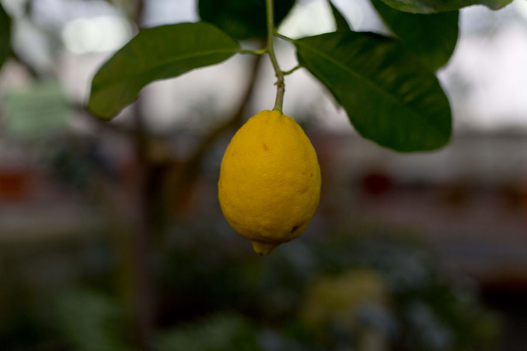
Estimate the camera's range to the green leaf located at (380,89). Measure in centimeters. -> 35.7 centimetres
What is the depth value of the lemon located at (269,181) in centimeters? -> 34.2 centimetres
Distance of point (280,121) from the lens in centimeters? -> 35.1 centimetres
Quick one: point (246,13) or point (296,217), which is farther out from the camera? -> point (246,13)
